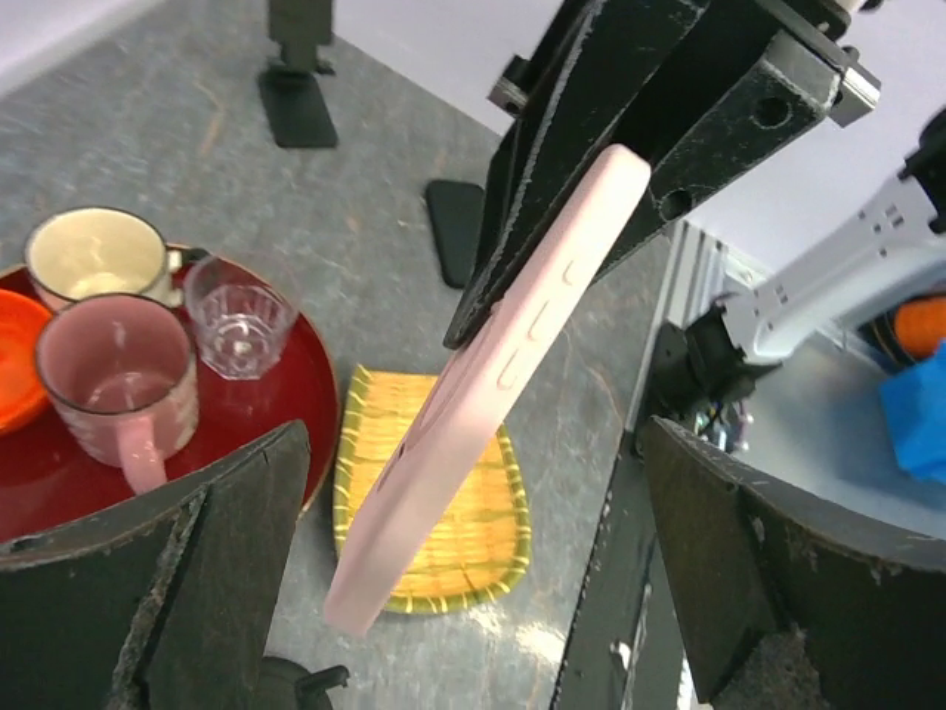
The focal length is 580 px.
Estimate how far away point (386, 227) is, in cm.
64.6
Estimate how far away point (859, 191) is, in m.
0.740
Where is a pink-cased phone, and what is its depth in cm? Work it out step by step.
Pixel: (481, 383)
Opposite edges: (328, 621), (629, 152)
Apparent size = √((629 - 328)² + (621 - 152)²) = 557 px
Physical size ≈ 14.3 cm
Depth = focal length × physical size / apparent size = 580 × 14.3 / 557 = 14.9 cm
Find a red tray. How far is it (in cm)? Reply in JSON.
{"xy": [50, 484], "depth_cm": 41.6}
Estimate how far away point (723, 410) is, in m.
0.694
